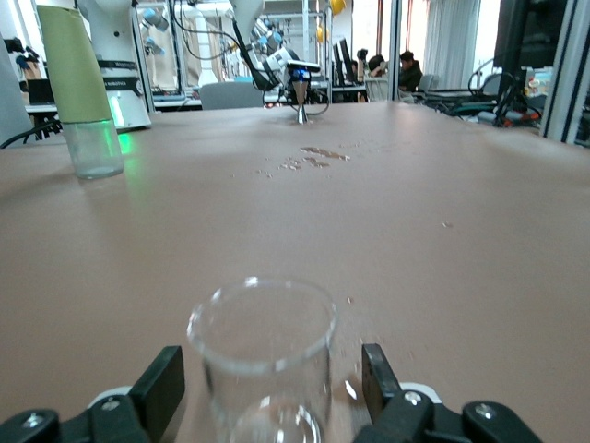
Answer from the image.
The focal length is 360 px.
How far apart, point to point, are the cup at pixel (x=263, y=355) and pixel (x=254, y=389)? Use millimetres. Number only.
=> 26
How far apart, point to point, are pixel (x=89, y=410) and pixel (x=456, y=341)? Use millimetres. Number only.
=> 171
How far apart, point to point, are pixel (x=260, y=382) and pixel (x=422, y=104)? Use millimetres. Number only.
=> 1477
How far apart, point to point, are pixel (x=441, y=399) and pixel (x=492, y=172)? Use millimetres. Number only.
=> 417
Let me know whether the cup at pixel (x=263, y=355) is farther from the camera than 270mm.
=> No
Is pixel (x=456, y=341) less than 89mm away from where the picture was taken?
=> No
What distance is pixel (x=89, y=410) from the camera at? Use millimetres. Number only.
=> 105
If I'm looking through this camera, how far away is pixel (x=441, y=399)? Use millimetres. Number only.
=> 158
